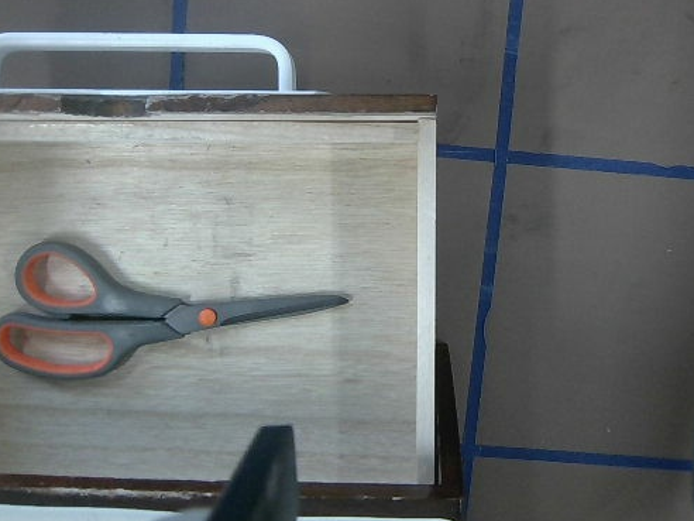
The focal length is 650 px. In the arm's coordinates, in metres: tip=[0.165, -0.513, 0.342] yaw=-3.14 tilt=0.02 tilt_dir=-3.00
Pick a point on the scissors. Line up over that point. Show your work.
Scissors: at (95, 321)
Where the gripper would land: (451, 230)
Offset right in the picture ~ -0.210 m
Offset up in the picture ~ -0.030 m
Picture right, in the arm's axes = (cos(yaw), sin(yaw)) = (cos(-3.14), sin(-3.14)) = (-1.000, -0.002)
Picture up, in the arm's axes = (-sin(yaw), cos(yaw)) = (0.002, -1.000)
Move = offset right * picture right + offset up * picture up = -0.210 * (-1.000, -0.002) + (-0.030) * (0.002, -1.000) = (0.210, 0.030) m
Goal = tip + move = (0.165, -0.513) + (0.210, 0.030) = (0.375, -0.483) m
Length of the move = sqrt(0.210**2 + 0.030**2) = 0.212 m
Already lined up (within 0.02 m)? 0.212 >= 0.02, so no
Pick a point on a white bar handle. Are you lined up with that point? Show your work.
White bar handle: at (7, 43)
Where the gripper would land: (451, 230)
Offset right in the picture ~ -0.237 m
Offset up in the picture ~ 0.126 m
Picture right, in the arm's axes = (cos(yaw), sin(yaw)) = (cos(-3.14), sin(-3.14)) = (-1.000, -0.002)
Picture up, in the arm's axes = (-sin(yaw), cos(yaw)) = (0.002, -1.000)
Move = offset right * picture right + offset up * picture up = -0.237 * (-1.000, -0.002) + 0.126 * (0.002, -1.000) = (0.237, -0.126) m
Goal = tip + move = (0.165, -0.513) + (0.237, -0.126) = (0.402, -0.639) m
Length of the move = sqrt(0.237**2 + (-0.126)**2) = 0.268 m
Lined up (within 0.02 m)? 0.268 >= 0.02, so no
